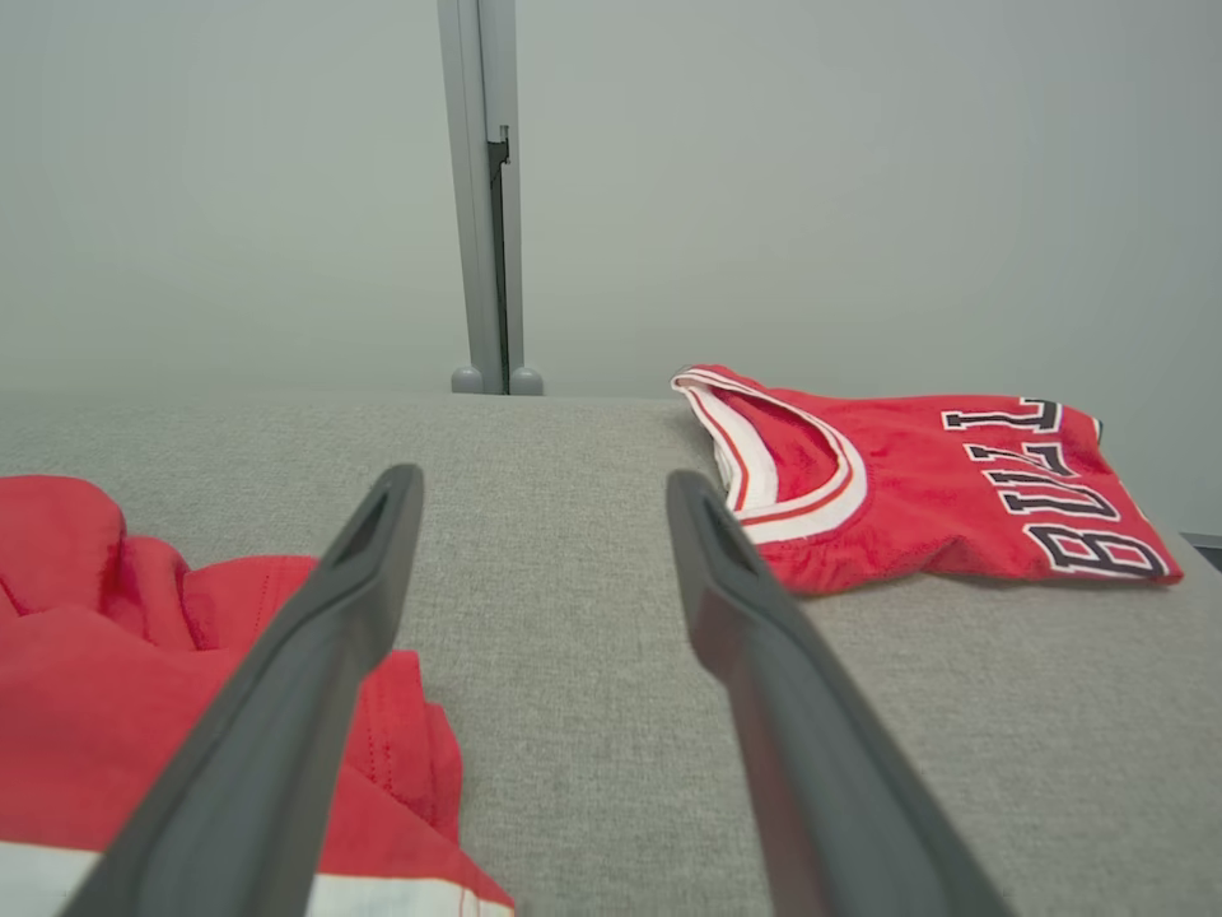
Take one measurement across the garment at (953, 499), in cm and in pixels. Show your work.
Actual span ~ 21.1 cm
Edges: (721, 475), (1145, 519)
Span in pixels = sqrt((1145 - 721)**2 + (519 - 475)**2) = 426 px
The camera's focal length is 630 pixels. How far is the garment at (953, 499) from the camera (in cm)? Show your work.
Distance from the camera = focal length * actual span / span in pixels = 630 * 21.1 / 426 = 31.2 cm
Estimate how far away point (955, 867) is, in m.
0.05
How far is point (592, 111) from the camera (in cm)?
58.2
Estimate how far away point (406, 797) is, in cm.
18.0
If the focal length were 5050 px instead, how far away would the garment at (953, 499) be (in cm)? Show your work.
Distance from the camera = focal length * actual span / span in pixels = 5050 * 21.1 / 426 = 250.1 cm
